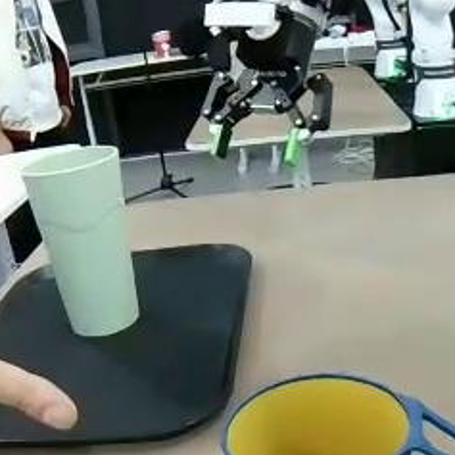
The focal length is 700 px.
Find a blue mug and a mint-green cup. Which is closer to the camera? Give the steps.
Blue mug: pixel (321, 448), depth ≈ 31.9 cm
Mint-green cup: pixel (73, 187), depth ≈ 54.6 cm
Compare the depths: 31.9 < 54.6
Closer to the camera: blue mug
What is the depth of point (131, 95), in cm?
423.0
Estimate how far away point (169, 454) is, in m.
0.453
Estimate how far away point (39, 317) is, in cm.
65.6
